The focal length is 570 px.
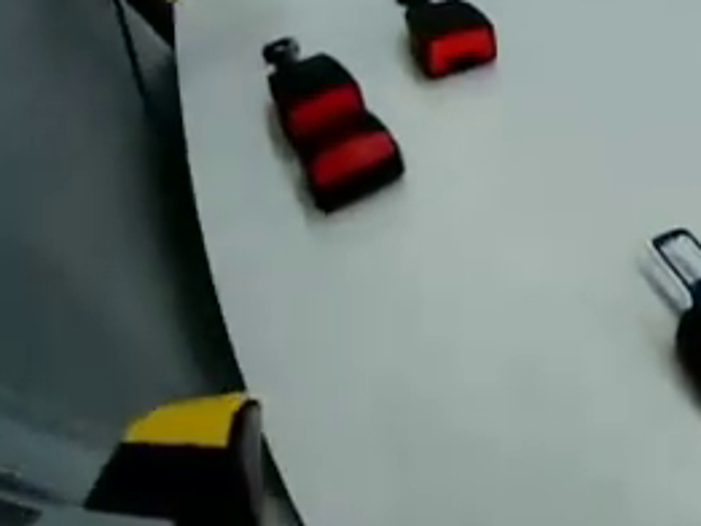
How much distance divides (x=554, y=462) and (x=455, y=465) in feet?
0.12

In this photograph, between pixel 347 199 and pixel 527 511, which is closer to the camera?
pixel 527 511

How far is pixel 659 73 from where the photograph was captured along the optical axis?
1.015 ft

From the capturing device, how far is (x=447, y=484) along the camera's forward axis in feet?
0.65

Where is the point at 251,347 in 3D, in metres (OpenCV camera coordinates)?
(-0.047, 0.039, 0.260)

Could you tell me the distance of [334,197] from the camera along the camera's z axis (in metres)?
0.29

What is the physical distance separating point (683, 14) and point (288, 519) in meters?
0.42

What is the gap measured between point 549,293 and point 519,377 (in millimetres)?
43

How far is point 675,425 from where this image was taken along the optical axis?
0.18m

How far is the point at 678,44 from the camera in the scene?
0.33m

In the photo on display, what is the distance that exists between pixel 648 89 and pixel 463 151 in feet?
0.42

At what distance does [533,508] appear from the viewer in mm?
183

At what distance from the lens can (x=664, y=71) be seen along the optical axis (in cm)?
31.0

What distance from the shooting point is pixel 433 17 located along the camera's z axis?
35.7 cm

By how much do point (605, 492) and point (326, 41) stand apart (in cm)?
37.1

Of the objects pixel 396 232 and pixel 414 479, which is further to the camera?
pixel 396 232

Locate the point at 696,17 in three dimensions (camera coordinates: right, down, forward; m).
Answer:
(0.256, -0.187, 0.343)

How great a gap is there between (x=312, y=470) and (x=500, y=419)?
7.7 centimetres

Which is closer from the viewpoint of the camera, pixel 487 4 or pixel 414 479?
pixel 414 479

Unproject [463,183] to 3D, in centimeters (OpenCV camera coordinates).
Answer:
(5.9, -4.1, 29.0)

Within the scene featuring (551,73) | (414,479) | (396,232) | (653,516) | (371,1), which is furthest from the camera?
(371,1)

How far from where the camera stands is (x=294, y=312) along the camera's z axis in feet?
0.87

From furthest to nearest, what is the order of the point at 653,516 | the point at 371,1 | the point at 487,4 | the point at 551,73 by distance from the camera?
the point at 371,1 → the point at 487,4 → the point at 551,73 → the point at 653,516
